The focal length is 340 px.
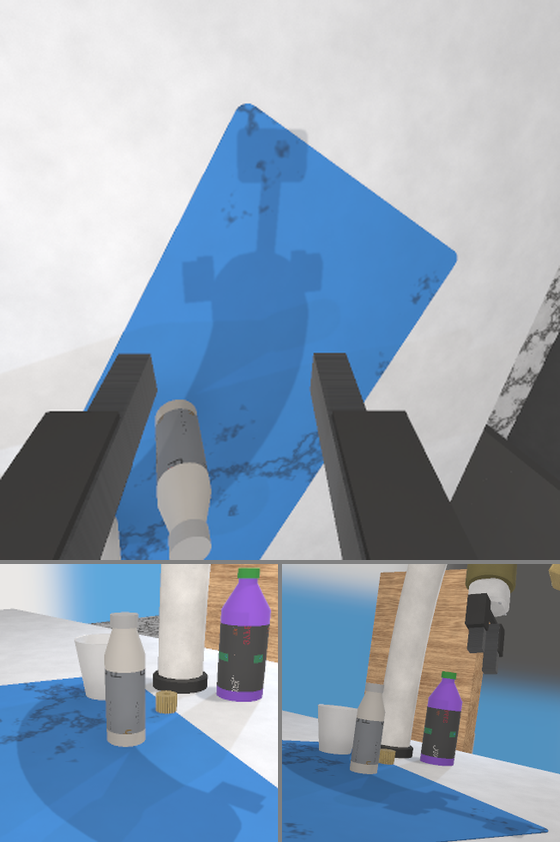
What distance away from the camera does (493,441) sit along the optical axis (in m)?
1.53

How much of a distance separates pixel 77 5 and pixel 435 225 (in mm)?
392

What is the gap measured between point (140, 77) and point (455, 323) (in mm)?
462

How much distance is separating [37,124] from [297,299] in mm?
278

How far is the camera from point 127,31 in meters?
0.24

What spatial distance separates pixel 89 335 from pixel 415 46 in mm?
411

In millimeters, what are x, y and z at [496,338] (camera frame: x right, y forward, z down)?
(312, 514, 86)

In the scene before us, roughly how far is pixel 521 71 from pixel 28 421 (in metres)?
0.62

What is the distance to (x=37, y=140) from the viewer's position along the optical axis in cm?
24.3

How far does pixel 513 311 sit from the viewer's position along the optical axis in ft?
1.66

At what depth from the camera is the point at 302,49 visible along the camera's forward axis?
29.2cm

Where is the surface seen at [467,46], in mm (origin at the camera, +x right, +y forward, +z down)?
(183, 347, -231)

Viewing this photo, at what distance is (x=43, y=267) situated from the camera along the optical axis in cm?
27.1

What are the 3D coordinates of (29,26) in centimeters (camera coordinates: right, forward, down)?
(-17.5, 22.2, -17.7)

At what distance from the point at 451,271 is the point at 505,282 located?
0.328ft

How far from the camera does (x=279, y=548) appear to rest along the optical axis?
0.50 meters

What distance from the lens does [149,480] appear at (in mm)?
378

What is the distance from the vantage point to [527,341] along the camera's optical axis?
1655mm
